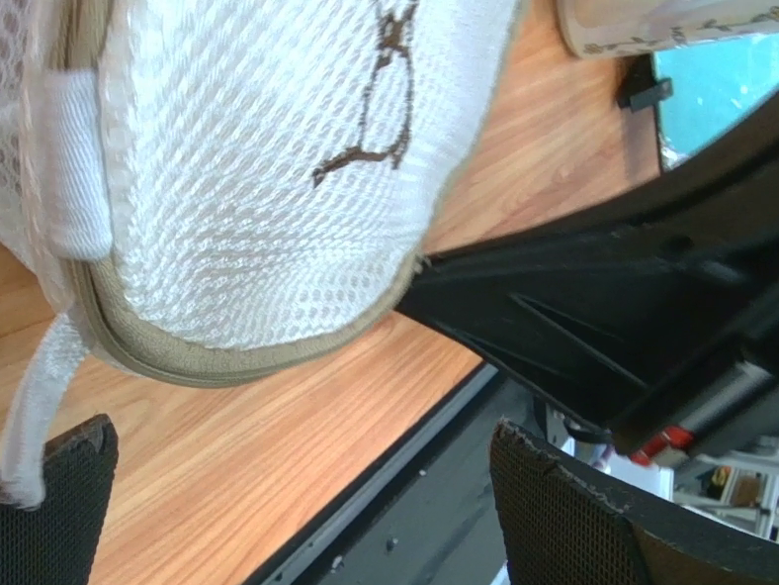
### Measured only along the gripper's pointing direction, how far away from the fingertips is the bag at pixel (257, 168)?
About 18 millimetres.

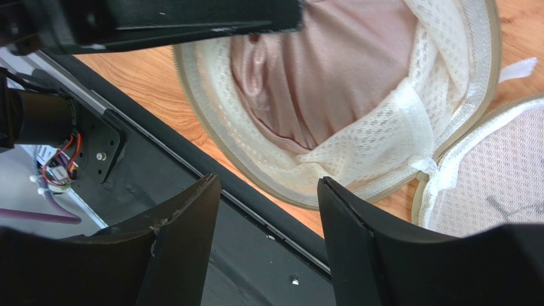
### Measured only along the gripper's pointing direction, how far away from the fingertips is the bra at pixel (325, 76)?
About 25 millimetres.

